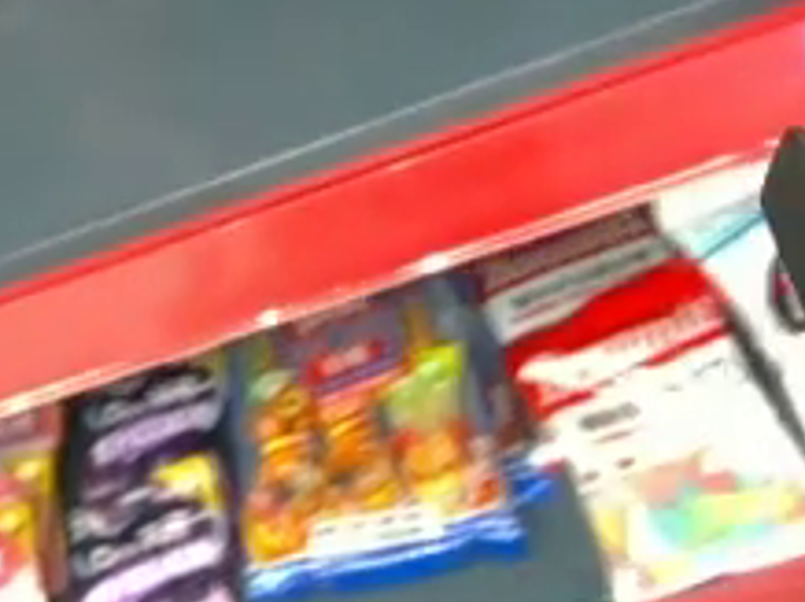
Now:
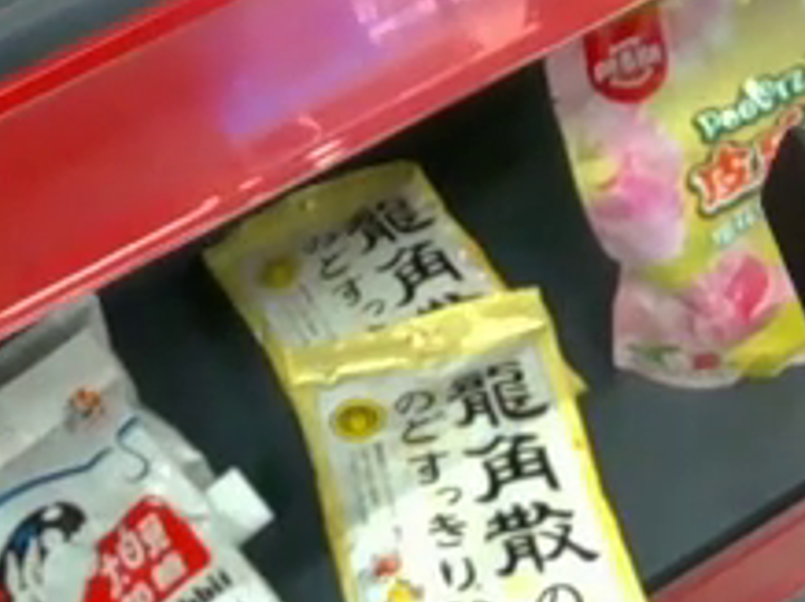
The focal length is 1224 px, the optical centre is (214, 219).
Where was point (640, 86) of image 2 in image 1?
out of view
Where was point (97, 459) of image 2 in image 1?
out of view
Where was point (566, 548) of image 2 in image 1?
out of view
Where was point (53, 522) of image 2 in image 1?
out of view
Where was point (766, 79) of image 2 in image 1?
out of view
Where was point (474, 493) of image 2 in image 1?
out of view
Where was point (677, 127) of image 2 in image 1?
out of view
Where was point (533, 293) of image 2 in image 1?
out of view
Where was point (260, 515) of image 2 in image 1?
out of view
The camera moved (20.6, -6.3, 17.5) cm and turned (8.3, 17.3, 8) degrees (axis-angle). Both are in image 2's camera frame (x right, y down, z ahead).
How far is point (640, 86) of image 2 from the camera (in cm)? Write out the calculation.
In image 1: out of view, so can't triangulate
Estimated depth: about 50.3 cm
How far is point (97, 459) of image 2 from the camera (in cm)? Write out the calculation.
In image 1: out of view, so can't triangulate
Estimated depth: about 58.0 cm
